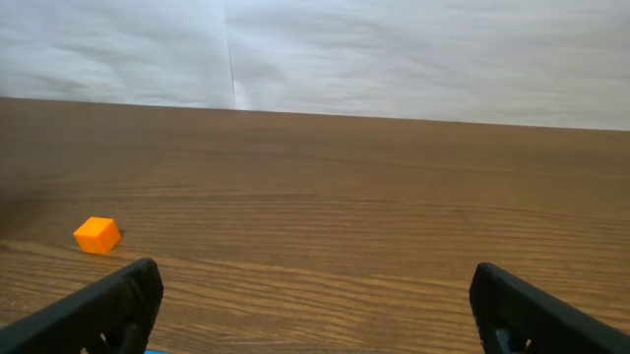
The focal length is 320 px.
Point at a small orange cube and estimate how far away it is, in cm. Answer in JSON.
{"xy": [96, 235], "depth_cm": 32.0}
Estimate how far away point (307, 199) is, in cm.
41.6
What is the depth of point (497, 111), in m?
0.60
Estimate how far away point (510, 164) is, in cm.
49.3
